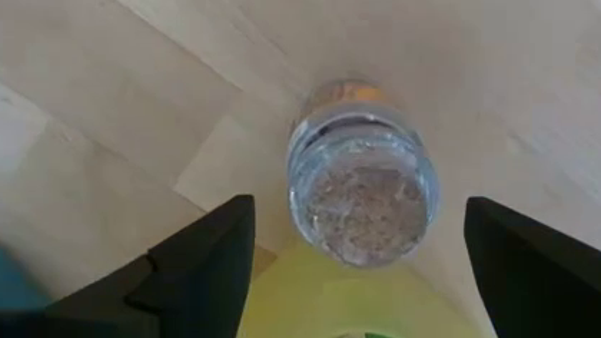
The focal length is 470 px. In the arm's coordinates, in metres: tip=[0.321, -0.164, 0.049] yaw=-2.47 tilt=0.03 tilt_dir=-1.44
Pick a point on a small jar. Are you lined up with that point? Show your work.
Small jar: pixel (362, 186)
Spot straight below the gripper: (364, 213)
Gap right in the picture ≈ -0.001 m
Gap up in the picture ≈ 0.007 m
Picture right, in the arm's axes = (cos(yaw), sin(yaw)) = (cos(-2.47), sin(-2.47)) = (-0.783, -0.622)
Picture up, in the arm's axes = (-sin(yaw), cos(yaw)) = (0.622, -0.783)
Move = gap right × picture right + gap up × picture up = -0.001 × (-0.783, -0.622) + 0.007 × (0.622, -0.783) = (0.005, -0.005) m
Goal = tip + move = (0.321, -0.164) + (0.005, -0.005) = (0.326, -0.169) m
Length of the move = √(0.005² + (-0.005)²) = 0.007 m
Lined up (within 0.02 m)? 0.007 < 0.02, so yes
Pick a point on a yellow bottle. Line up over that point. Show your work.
Yellow bottle: pixel (324, 327)
Spot straight below the gripper: (364, 213)
Gap right in the picture ≈ -0.010 m
Gap up in the picture ≈ -0.034 m
Picture right, in the arm's axes = (cos(yaw), sin(yaw)) = (cos(-2.47), sin(-2.47)) = (-0.783, -0.622)
Picture up, in the arm's axes = (-sin(yaw), cos(yaw)) = (0.622, -0.783)
Move = gap right × picture right + gap up × picture up = -0.010 × (-0.783, -0.622) + (-0.034) × (0.622, -0.783) = (-0.013, 0.033) m
Goal = tip + move = (0.321, -0.164) + (-0.013, 0.033) = (0.308, -0.131) m
Length of the move = √((-0.013)² + 0.033²) = 0.035 m
Already lined up (within 0.02 m)? 0.035 ≥ 0.02, so no
